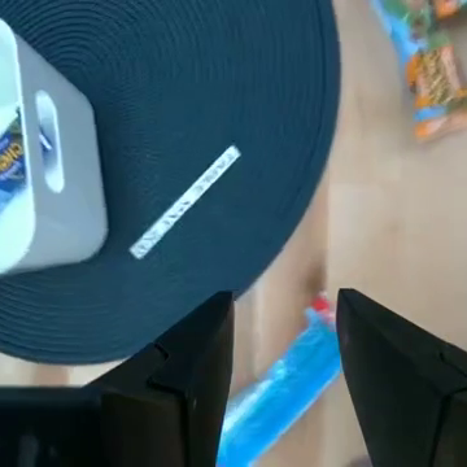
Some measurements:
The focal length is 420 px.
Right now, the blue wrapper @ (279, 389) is 14 centimetres from the gripper tips.
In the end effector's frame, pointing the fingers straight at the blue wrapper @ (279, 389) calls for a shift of 1 centimetre right and 11 centimetres down.
